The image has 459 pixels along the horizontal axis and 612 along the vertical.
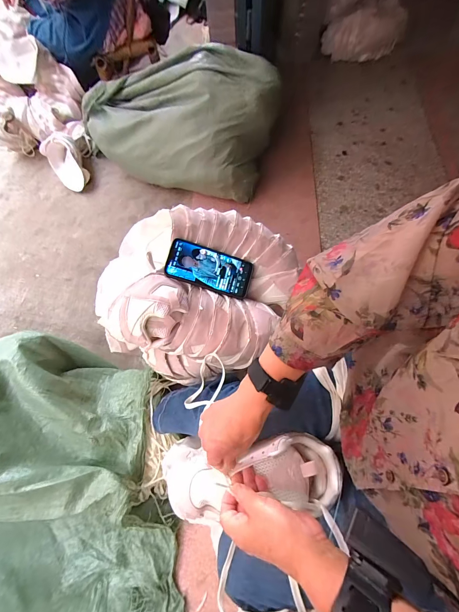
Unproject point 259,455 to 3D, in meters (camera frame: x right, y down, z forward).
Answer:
(0.042, 0.208, 0.377)

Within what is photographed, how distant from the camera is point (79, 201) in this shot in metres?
1.250

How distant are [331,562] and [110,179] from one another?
147.2 centimetres

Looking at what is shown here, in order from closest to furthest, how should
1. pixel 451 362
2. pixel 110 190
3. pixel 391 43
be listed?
pixel 451 362 → pixel 110 190 → pixel 391 43

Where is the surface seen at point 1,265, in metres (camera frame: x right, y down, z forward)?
(-0.962, -0.173, 1.161)

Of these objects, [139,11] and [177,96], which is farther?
[139,11]

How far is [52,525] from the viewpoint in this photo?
2.211 feet

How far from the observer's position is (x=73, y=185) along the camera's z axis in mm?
1283

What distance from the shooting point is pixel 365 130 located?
126.6cm

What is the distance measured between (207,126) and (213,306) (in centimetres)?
74.8

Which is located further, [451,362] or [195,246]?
[195,246]

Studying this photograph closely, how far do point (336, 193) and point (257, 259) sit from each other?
30.86 inches

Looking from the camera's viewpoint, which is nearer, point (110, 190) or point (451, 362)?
point (451, 362)

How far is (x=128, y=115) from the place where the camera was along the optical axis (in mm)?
995

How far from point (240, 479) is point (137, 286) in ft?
1.129

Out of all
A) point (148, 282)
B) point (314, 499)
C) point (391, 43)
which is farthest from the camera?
point (391, 43)

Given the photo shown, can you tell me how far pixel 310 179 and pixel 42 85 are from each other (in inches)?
49.29

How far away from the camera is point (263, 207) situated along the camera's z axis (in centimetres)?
111.5

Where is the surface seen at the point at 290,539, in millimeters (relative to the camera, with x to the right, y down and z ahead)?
(57, 217, 250)

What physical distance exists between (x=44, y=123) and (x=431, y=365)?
170.3 cm

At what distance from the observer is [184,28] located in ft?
5.796

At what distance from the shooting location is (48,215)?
125.8 centimetres

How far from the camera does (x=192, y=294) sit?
20.25 inches
